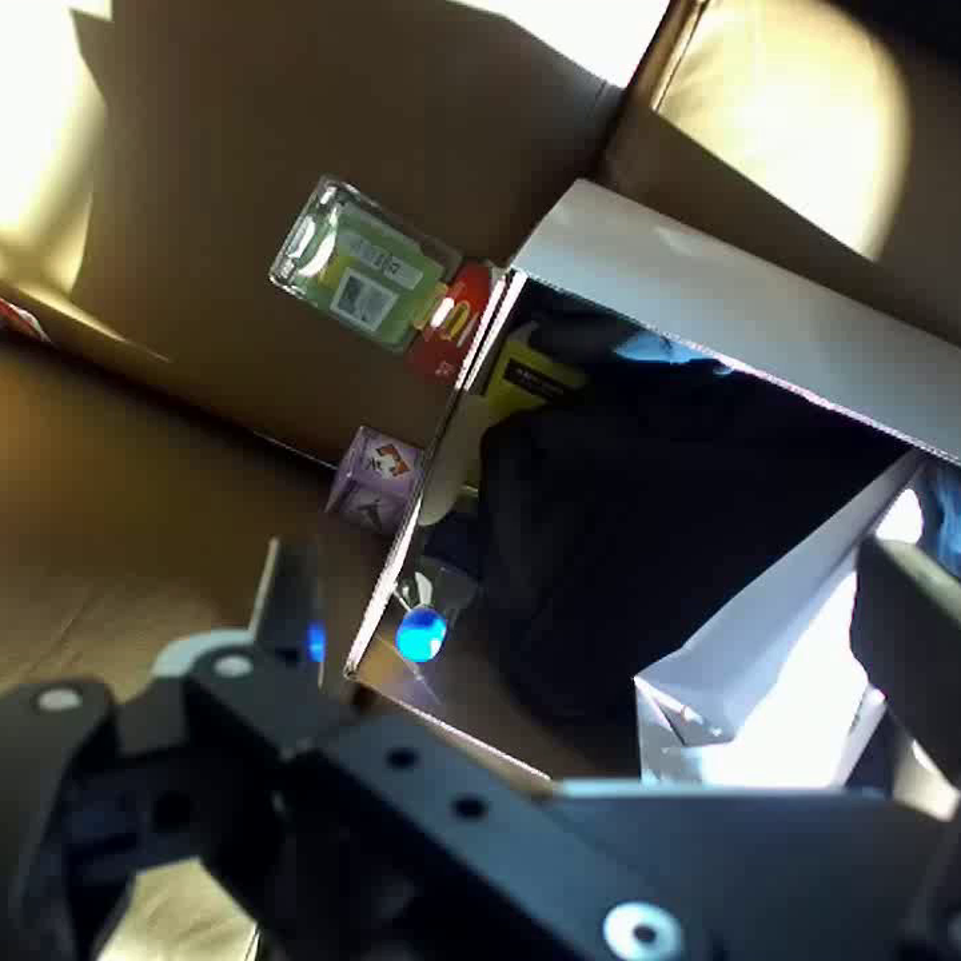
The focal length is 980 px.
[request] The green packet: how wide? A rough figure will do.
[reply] ~9 centimeters
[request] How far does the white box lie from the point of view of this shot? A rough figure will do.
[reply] ~65 centimeters
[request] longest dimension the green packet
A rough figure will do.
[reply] ~12 centimeters
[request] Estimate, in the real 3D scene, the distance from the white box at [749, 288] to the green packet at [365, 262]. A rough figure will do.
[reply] ~28 centimeters
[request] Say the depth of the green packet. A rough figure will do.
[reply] ~76 centimeters
